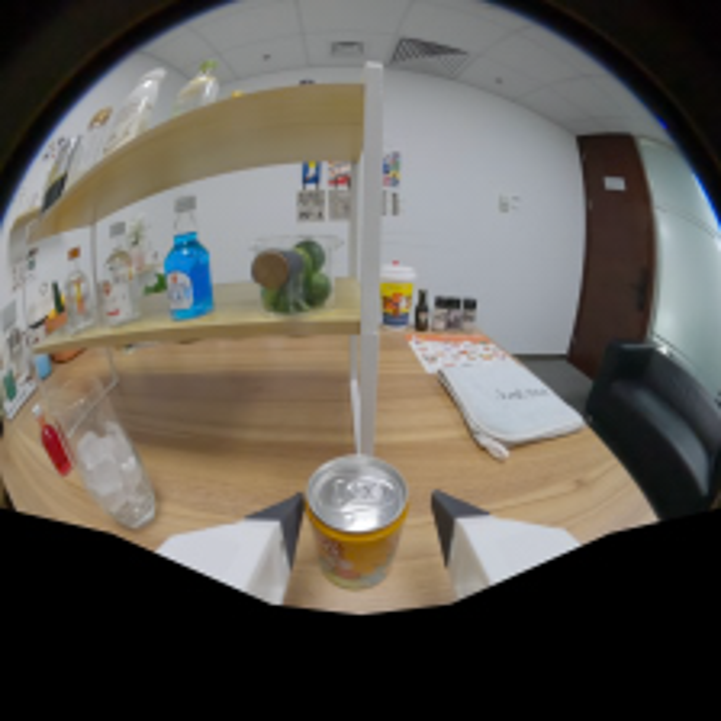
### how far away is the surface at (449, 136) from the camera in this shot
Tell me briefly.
From the lens, the surface at (449, 136) is about 1.50 m away.

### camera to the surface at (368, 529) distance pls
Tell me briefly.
The surface at (368, 529) is at a depth of 0.11 m.

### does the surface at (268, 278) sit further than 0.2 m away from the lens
no

